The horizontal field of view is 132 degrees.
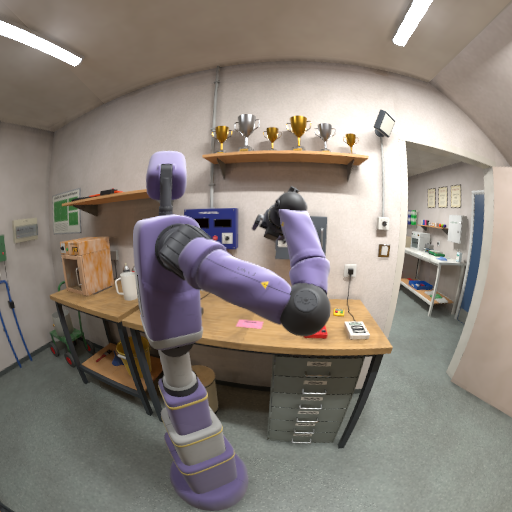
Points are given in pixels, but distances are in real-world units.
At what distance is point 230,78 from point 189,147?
60.9cm

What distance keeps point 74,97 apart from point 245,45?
61.23 inches

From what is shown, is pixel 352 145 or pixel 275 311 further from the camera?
pixel 352 145

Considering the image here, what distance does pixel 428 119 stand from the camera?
3.415 ft

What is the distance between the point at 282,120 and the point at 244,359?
5.759ft

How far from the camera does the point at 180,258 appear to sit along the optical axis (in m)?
0.365

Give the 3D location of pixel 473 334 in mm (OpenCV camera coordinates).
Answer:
(1923, 694, 1189)

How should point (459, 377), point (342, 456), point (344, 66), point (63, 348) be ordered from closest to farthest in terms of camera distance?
point (342, 456)
point (344, 66)
point (459, 377)
point (63, 348)

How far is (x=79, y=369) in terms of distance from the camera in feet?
4.396

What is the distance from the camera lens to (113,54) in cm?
80.8

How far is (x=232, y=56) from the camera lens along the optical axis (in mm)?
1094

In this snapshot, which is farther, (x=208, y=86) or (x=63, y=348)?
(x=63, y=348)

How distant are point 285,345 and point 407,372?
1.770 metres

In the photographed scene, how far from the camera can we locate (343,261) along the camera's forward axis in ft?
4.442

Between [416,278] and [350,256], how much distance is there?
4.050m

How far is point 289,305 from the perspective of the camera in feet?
0.993

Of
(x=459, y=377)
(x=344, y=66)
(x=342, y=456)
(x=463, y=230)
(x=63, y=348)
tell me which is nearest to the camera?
(x=342, y=456)

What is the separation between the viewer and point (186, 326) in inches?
19.97

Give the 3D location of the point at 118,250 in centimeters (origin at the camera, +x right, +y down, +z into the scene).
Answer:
(-117.1, -4.7, 163.7)

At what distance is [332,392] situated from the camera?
3.203 feet

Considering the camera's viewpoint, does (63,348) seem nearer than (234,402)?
No

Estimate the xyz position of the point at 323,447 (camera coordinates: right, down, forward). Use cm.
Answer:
(45.0, 127.5, 103.6)

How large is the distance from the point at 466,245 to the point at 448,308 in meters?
1.171
